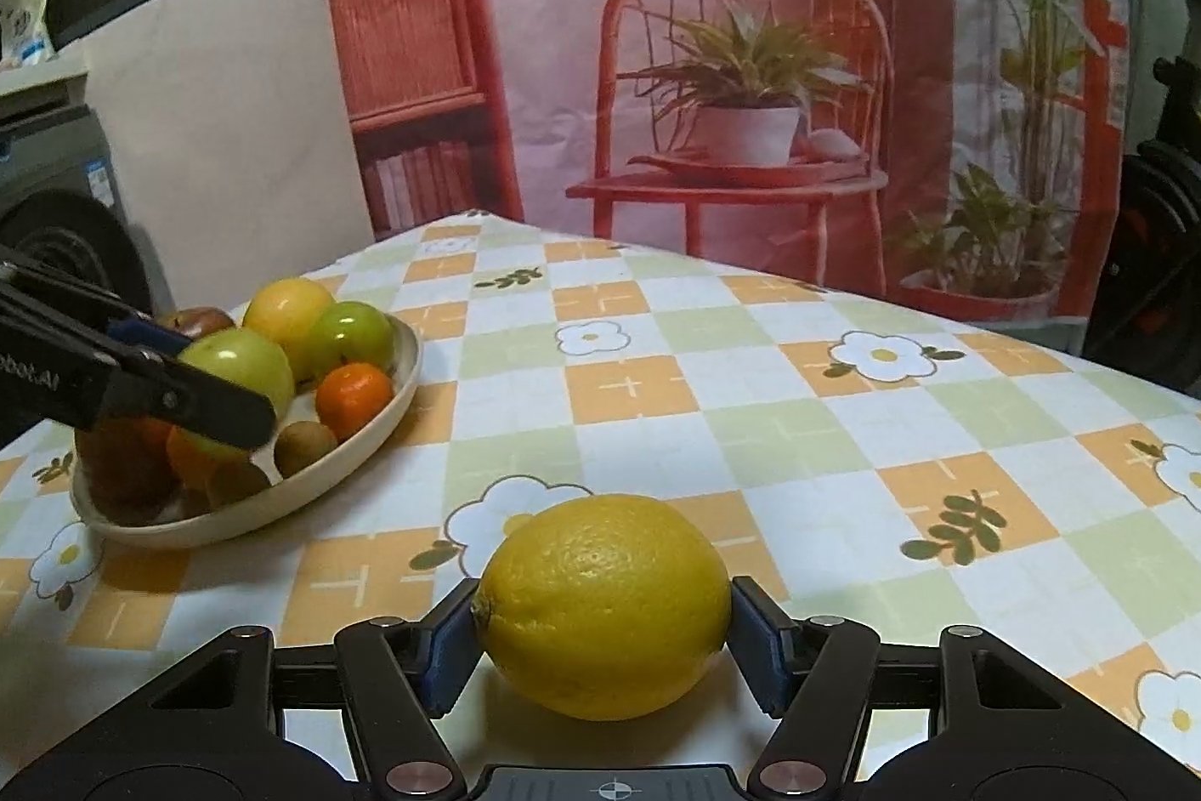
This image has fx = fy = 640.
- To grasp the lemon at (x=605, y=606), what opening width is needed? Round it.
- About 5 cm.
